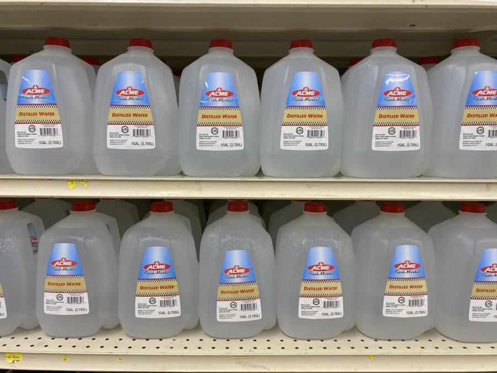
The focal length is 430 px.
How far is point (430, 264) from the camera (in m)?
0.838
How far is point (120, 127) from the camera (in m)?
0.788
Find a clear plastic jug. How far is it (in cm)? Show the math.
Pixel: (136, 115)
Opposite edges: (134, 38), (137, 176)
Apparent size = √((137 − 134)² + (176 − 38)²) = 138 px
Real size ≈ 25.8 cm
Depth = focal length × real size / apparent size = 430 × 25.8 / 138 = 80.4 cm
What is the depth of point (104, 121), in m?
0.799
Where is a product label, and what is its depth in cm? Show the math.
Pixel: (396, 115)
Opposite edges: (395, 151), (397, 71)
Apparent size = √((397 − 395)² + (151 − 71)²) = 80 px
Real size ≈ 14.7 cm
Depth = focal length × real size / apparent size = 430 × 14.7 / 80 = 79.0 cm
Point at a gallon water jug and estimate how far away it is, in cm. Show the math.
Pixel: (386, 116)
Opposite edges: (386, 177), (387, 38)
Apparent size = √((387 − 386)² + (177 − 38)²) = 139 px
Real size ≈ 26.0 cm
Depth = focal length × real size / apparent size = 430 × 26.0 / 139 = 80.4 cm
